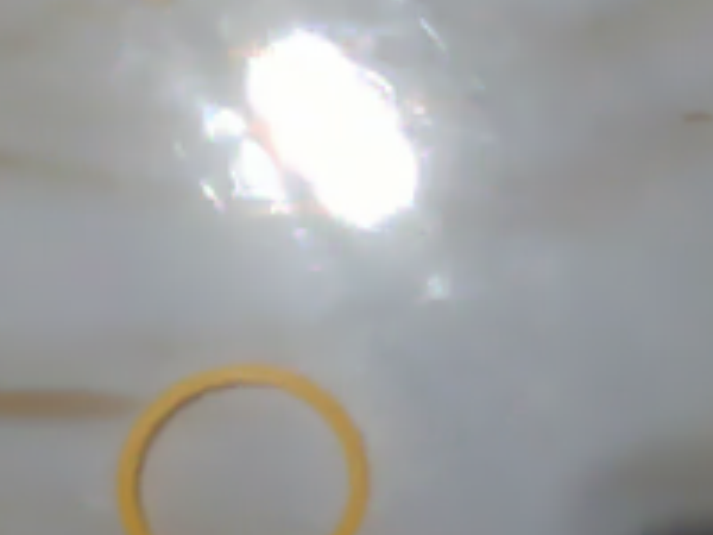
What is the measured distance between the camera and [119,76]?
1.381 feet

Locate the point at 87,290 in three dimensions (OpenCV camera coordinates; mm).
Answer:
(-65, 6, 420)

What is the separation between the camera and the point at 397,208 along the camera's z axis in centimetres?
41.6

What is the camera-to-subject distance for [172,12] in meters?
0.421

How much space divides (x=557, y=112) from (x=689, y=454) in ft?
0.311

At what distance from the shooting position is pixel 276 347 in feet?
1.366

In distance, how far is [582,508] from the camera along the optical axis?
410mm

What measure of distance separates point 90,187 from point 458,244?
0.298ft

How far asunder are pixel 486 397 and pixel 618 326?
0.039m

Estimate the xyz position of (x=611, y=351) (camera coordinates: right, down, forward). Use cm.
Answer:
(6.5, 2.1, 41.0)

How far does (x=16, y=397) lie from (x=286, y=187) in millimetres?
84

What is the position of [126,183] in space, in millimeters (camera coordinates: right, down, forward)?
(-56, -20, 420)

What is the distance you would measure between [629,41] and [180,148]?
0.116 metres

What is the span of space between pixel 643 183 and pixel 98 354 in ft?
0.469

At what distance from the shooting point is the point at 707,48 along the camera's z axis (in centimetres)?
41.1

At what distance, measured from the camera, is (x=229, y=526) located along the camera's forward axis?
0.416m

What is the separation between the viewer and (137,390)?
1.372ft

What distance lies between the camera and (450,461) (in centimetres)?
41.3
